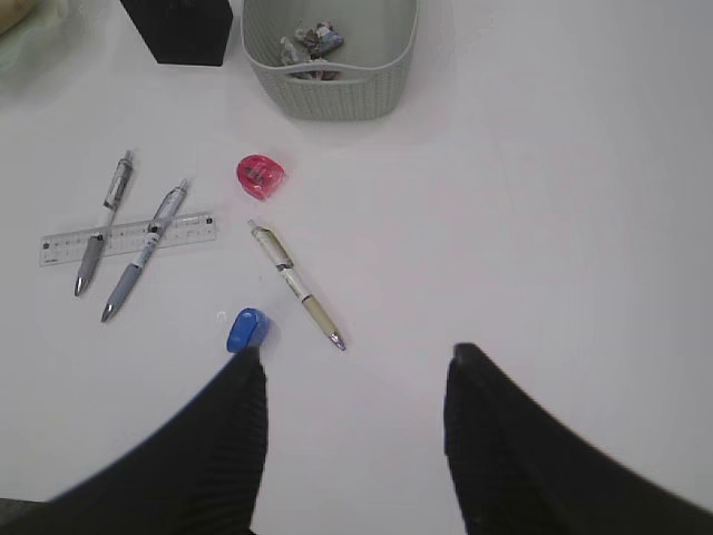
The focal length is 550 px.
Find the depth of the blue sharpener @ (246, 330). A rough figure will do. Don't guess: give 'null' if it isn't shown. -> The blue sharpener @ (246, 330) has a depth from the camera of 44 centimetres.
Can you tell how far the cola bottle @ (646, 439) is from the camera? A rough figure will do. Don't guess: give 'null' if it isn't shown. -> null
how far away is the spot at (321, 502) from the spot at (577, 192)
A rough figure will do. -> The actual distance between the spot at (577, 192) and the spot at (321, 502) is close to 34 centimetres.
